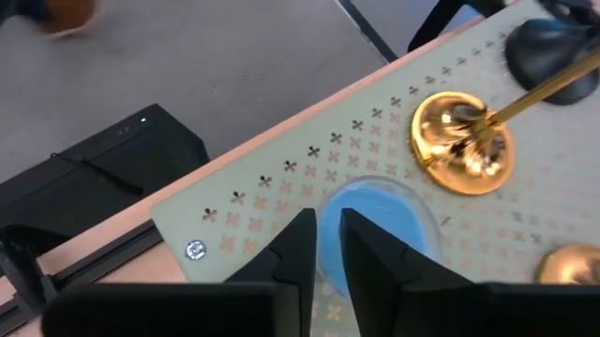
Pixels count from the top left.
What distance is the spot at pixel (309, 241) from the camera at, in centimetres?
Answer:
7.9 centimetres.
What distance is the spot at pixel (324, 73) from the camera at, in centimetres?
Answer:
144.8 centimetres.
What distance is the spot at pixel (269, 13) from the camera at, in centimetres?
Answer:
152.7 centimetres.
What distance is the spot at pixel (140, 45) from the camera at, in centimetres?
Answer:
135.9 centimetres.
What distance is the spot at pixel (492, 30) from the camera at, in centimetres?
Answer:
22.4 centimetres.
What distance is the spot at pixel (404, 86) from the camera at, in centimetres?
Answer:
19.8 centimetres.
